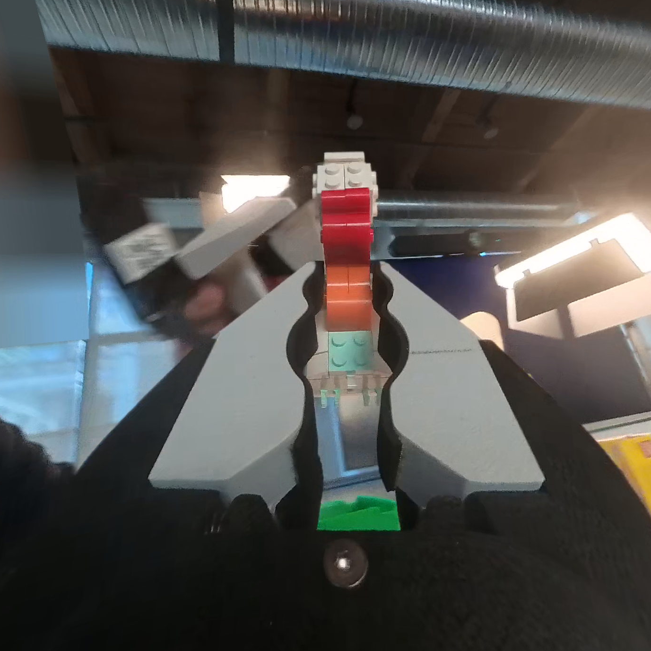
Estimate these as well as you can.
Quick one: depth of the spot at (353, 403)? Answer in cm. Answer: 168.3 cm
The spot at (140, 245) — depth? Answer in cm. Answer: 25.6 cm
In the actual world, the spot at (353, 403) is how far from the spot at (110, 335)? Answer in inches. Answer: 89.8 in
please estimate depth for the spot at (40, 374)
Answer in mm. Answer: 2931 mm
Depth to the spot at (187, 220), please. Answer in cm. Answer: 262.7 cm
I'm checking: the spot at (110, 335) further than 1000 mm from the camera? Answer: yes
